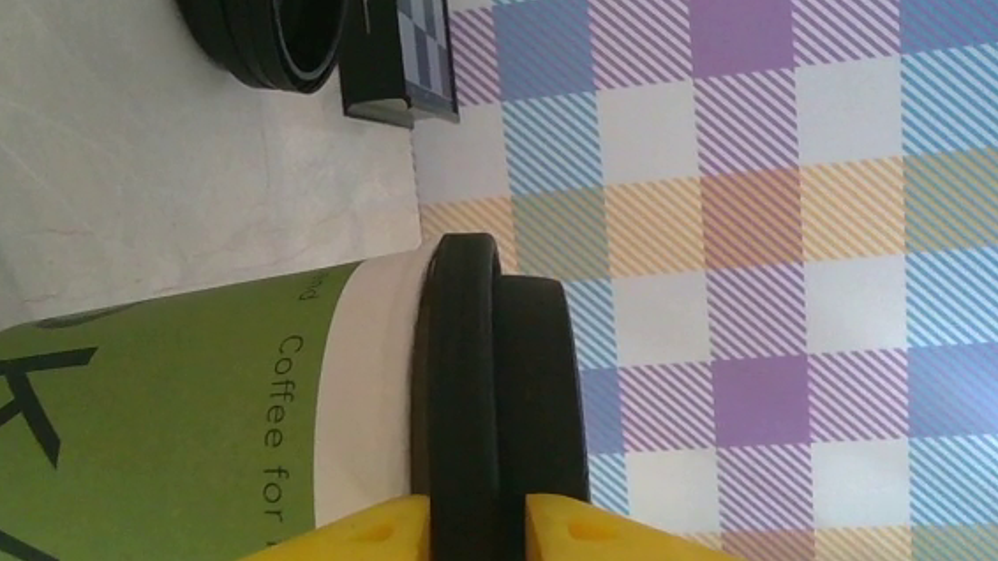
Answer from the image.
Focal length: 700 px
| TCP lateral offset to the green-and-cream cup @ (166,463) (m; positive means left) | 0.050 |
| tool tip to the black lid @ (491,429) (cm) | 1.5 |
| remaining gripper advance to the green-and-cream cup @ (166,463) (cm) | 1.8 |
